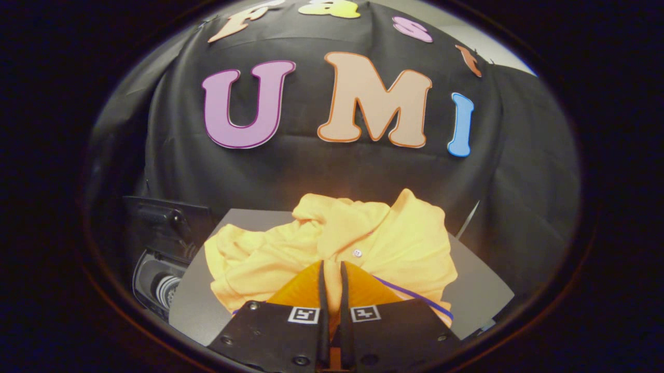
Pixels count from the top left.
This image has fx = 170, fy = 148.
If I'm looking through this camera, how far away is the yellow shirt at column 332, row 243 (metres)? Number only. 0.170
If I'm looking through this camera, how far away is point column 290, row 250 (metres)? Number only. 0.157
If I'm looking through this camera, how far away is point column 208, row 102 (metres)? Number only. 0.327
